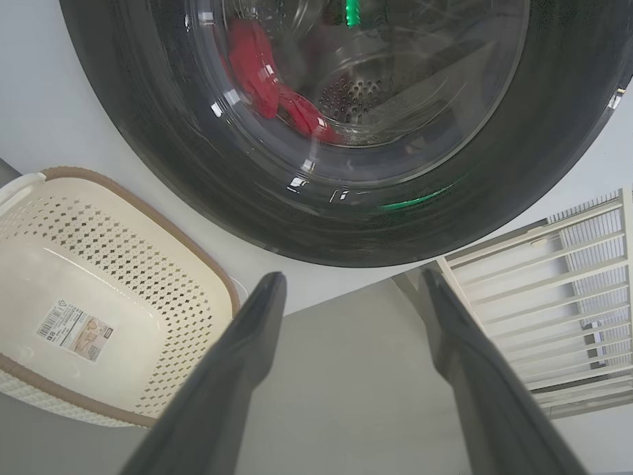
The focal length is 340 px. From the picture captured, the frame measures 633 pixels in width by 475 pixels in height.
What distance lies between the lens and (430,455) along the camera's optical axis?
119.4cm

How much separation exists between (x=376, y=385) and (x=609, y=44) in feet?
3.51

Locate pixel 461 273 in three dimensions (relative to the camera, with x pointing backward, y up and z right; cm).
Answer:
(-178.3, -20.2, 80.4)

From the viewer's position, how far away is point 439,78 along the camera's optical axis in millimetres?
365

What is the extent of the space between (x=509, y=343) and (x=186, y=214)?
217.2 cm

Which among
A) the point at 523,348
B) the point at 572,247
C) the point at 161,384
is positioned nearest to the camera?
the point at 161,384

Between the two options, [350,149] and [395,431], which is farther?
[395,431]

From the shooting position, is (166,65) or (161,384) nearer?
(166,65)

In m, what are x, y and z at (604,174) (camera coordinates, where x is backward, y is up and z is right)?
(-0.362, 0.077, 0.343)

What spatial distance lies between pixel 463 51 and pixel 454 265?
1.58 metres

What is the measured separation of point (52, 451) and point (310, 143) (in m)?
0.48

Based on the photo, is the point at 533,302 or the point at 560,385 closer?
the point at 533,302

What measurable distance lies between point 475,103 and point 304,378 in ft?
2.33

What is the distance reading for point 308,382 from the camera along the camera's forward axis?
824 millimetres

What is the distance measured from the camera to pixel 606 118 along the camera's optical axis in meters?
0.27

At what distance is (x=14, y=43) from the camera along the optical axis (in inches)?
14.23

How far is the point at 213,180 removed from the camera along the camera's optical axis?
39.8cm

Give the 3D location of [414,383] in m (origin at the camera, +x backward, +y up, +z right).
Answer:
(-1.362, -0.624, 0.419)

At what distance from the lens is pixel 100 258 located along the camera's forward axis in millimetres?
516

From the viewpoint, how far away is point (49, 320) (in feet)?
1.48

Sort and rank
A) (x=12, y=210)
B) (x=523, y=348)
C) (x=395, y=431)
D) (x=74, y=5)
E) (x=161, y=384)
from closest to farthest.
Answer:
(x=74, y=5) → (x=12, y=210) → (x=161, y=384) → (x=395, y=431) → (x=523, y=348)

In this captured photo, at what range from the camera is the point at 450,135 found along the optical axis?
36.6 centimetres

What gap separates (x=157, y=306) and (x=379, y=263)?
1.219 ft
